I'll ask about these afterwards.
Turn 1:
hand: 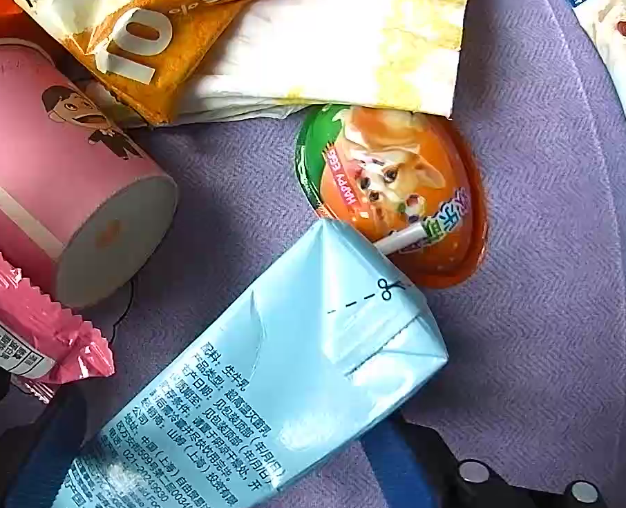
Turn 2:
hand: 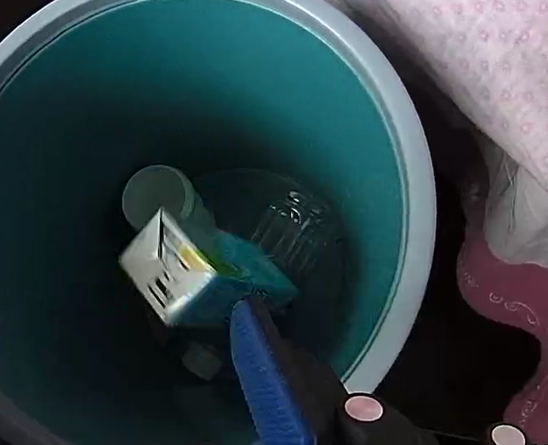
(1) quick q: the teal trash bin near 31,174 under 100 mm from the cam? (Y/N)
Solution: N.
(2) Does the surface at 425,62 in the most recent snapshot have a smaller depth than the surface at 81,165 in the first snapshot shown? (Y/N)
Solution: N.
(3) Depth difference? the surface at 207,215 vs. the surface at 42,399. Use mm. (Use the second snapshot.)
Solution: 163 mm.
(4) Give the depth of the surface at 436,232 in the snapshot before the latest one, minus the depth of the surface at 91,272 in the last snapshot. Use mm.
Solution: -235 mm.
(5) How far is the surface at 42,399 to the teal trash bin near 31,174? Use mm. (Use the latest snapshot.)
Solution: 135 mm.
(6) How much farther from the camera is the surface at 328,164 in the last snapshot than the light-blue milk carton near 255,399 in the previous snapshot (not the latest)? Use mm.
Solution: 246 mm.
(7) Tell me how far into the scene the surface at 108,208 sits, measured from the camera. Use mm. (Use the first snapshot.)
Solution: 106 mm.
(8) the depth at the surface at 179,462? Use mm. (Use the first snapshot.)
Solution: 89 mm.
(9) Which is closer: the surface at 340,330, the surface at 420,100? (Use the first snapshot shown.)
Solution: The surface at 340,330.
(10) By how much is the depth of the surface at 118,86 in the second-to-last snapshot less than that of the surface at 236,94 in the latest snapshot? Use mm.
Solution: 207 mm.
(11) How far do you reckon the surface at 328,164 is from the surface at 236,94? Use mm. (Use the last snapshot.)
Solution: 73 mm.
